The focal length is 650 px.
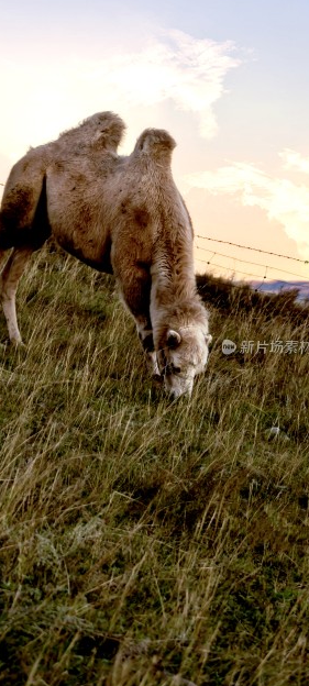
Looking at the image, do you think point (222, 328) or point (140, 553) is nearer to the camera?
point (140, 553)

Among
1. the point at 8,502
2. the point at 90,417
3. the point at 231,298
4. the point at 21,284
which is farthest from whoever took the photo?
the point at 231,298

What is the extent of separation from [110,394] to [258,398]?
223 cm

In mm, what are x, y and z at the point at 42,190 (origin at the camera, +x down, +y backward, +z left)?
(-1898, -8051, 1397)

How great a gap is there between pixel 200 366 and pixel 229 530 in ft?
8.98

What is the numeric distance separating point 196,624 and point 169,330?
3.81m

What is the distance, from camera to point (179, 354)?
637 centimetres

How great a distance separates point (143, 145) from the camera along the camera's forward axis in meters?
7.48

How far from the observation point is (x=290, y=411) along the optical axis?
755cm

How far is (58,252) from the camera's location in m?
13.4

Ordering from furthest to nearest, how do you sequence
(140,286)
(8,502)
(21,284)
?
(21,284)
(140,286)
(8,502)

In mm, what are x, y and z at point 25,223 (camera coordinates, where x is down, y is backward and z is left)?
(-1512, -8180, 1629)

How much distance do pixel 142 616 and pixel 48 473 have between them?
3.98ft

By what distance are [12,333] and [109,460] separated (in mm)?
4145

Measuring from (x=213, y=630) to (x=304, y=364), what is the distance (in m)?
7.15

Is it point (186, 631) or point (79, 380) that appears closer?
point (186, 631)

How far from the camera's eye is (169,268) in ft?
22.6

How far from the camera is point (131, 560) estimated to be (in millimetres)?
3340

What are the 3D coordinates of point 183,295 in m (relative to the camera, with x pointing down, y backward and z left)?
(-0.51, -6.89, -0.30)

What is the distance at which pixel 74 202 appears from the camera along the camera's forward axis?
7602mm

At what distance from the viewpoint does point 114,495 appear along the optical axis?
407 centimetres

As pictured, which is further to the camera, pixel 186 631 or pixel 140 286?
pixel 140 286

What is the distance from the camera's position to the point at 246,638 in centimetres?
303
